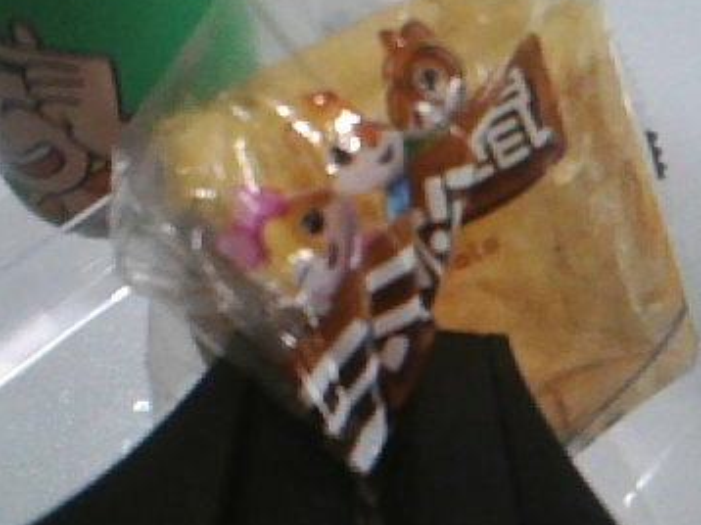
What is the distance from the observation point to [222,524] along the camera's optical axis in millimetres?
82

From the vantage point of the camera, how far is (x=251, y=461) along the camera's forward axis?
0.092 m

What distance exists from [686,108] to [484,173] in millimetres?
425

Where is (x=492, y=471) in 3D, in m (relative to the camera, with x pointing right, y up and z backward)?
(0.013, -0.019, -0.088)

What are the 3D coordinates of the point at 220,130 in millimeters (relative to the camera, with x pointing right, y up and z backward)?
(-13, 13, -97)

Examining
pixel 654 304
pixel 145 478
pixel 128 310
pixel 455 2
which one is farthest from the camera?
pixel 128 310

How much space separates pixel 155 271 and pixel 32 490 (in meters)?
0.327

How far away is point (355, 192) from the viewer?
96mm

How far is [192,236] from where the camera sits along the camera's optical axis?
0.094 metres

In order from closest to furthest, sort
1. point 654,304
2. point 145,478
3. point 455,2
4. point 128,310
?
point 145,478 → point 455,2 → point 654,304 → point 128,310

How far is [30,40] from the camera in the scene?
171 mm

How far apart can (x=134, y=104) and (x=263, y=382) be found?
0.102 metres

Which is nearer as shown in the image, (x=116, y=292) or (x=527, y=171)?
(x=527, y=171)

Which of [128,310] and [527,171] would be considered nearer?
[527,171]

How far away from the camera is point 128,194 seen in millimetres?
103

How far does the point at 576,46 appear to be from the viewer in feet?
0.380

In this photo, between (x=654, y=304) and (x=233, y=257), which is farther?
(x=654, y=304)

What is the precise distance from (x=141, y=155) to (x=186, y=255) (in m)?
0.014

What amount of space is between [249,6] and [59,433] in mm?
330

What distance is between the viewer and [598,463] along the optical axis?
394mm

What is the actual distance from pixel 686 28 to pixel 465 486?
19.69 inches

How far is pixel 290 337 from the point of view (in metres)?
0.092

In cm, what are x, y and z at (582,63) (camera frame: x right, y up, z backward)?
(2.9, 2.4, -11.6)
